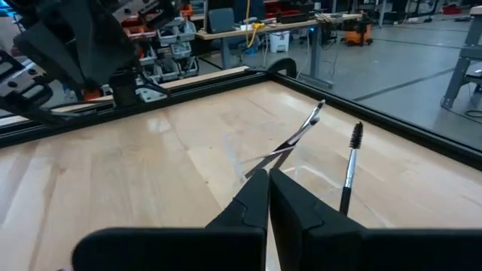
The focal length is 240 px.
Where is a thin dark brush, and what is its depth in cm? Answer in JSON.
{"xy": [355, 141], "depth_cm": 18.9}
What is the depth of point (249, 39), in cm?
220.9
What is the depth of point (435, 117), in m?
2.087
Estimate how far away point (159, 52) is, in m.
1.991
